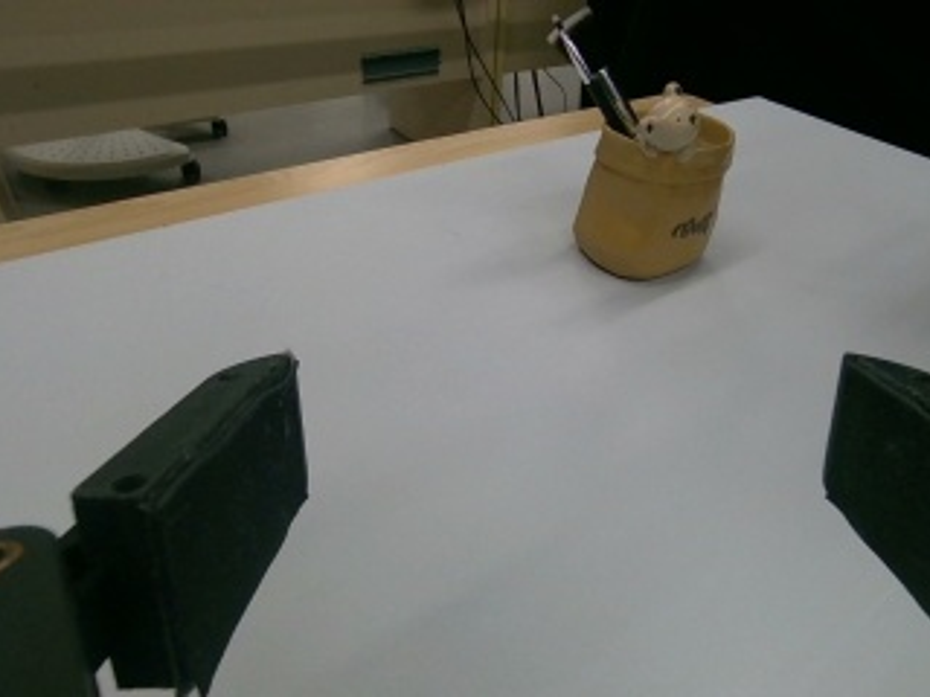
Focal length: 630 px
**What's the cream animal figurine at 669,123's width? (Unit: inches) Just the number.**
1

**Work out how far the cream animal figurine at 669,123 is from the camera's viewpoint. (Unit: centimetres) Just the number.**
31

